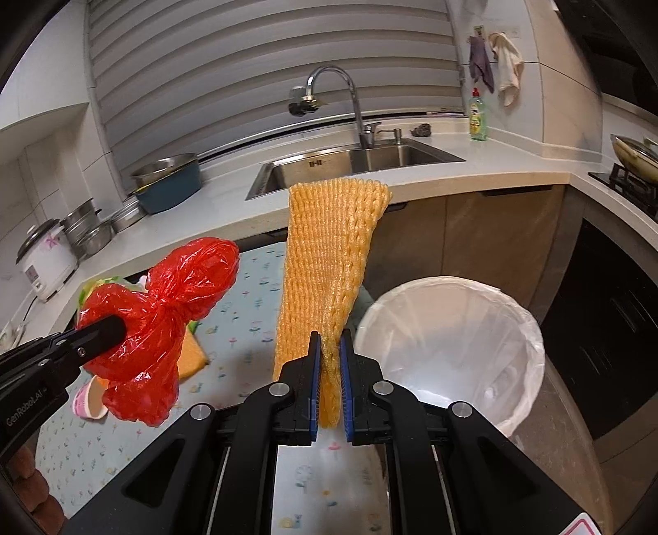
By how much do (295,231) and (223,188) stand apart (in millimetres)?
703

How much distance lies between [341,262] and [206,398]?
247mm

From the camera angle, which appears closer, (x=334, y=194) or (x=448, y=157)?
(x=334, y=194)

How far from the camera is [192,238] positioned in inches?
18.64

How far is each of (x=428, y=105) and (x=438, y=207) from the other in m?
0.733

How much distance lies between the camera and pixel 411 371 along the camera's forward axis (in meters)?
0.426

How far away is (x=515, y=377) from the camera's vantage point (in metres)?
0.262

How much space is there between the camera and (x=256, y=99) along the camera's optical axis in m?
0.798

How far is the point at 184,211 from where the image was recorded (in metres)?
0.640

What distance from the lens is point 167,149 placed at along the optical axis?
83.8cm

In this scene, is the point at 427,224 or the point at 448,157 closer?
the point at 427,224

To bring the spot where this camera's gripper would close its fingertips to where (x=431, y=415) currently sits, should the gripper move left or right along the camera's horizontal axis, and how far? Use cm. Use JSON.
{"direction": "right", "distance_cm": 3.2}

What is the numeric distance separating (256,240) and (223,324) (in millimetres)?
215

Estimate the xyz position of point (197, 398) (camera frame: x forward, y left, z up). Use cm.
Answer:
(24.9, 15.9, -14.6)

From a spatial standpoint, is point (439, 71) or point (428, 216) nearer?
point (428, 216)

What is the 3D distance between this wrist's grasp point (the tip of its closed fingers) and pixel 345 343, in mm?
23

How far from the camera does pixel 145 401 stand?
0.107 meters

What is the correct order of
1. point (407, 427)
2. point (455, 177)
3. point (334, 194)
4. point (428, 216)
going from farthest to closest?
point (428, 216) → point (455, 177) → point (334, 194) → point (407, 427)

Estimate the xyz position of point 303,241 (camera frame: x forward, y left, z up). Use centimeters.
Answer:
(14.4, 1.5, 2.0)

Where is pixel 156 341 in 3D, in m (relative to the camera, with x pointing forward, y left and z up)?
(0.123, 0.104, -0.038)

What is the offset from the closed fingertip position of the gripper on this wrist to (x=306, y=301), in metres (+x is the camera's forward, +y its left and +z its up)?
(0.004, 0.014, 0.024)

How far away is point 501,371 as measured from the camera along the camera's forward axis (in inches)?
11.96

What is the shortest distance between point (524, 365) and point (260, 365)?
0.332m

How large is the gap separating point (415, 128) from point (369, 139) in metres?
0.239

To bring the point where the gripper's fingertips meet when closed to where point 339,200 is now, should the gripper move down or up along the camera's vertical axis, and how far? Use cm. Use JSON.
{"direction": "up", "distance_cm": 7.7}

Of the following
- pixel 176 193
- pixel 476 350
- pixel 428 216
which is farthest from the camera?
pixel 176 193

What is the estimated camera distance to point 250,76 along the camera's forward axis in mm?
730
